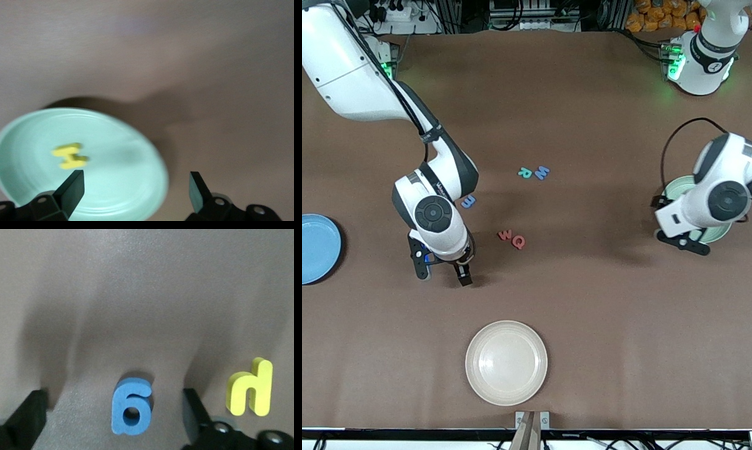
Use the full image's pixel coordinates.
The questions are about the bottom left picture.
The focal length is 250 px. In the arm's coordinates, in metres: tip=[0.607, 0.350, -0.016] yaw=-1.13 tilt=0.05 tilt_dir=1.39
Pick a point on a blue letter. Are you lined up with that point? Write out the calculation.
Blue letter: pixel (131, 405)
Going straight down, the gripper lands at: (114, 393)
Gap right in the image ≈ 0.012 m
Gap up in the image ≈ 0.003 m
Image right, in the arm's axes = (cos(yaw), sin(yaw)) = (cos(-1.13), sin(-1.13)) = (0.427, -0.904)
Image up, in the arm's axes = (-sin(yaw), cos(yaw)) = (0.904, 0.427)
Move = gap right · image right + gap up · image up = 0.012 · (0.427, -0.904) + 0.003 · (0.904, 0.427) = (0.008, -0.010) m
Goal = tip + move = (0.607, 0.350) + (0.008, -0.010) = (0.615, 0.340) m
Length of the move = √(0.008² + (-0.010)²) = 0.013 m
Lined up (within 0.02 m)? 0.013 < 0.02, so yes
